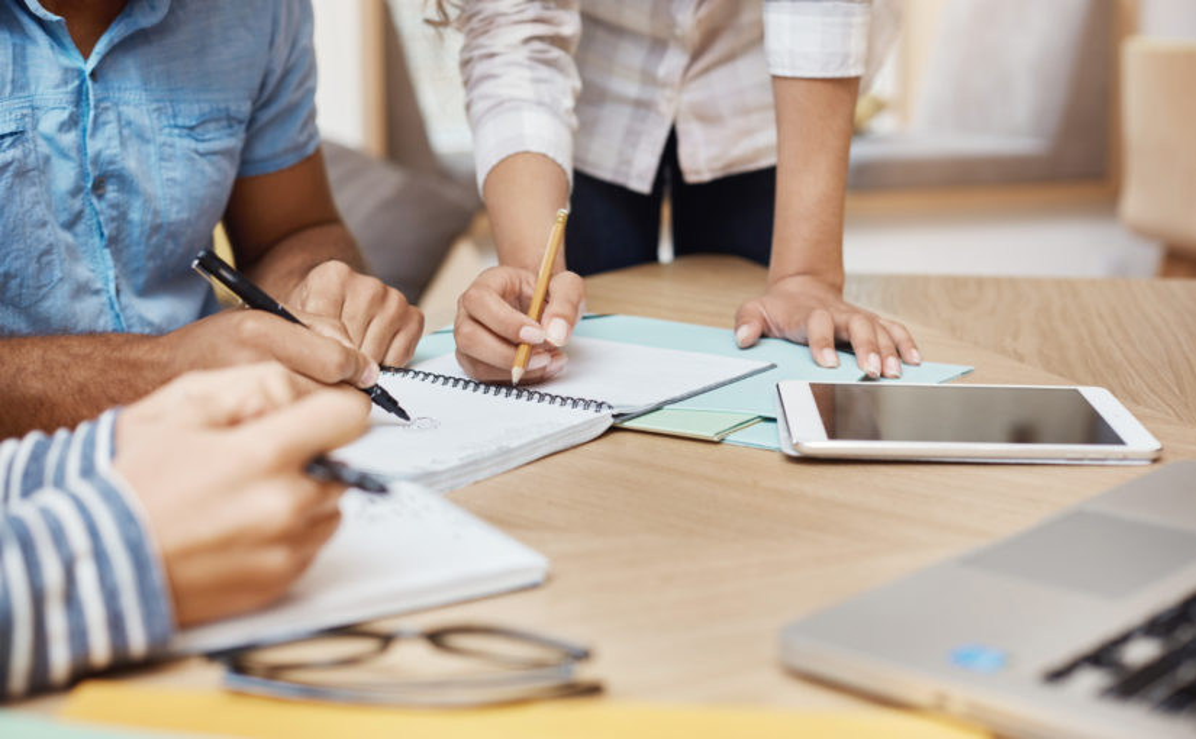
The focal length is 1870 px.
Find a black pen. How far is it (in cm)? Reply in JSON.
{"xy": [279, 310], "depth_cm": 99.8}
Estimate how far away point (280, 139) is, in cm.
129.4
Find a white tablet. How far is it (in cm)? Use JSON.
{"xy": [960, 422], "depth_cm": 93.0}
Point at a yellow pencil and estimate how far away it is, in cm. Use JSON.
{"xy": [540, 291], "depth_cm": 104.7}
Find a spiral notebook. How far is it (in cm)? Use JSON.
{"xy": [524, 416], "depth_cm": 94.9}
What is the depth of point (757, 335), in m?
1.124
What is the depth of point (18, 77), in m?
1.098
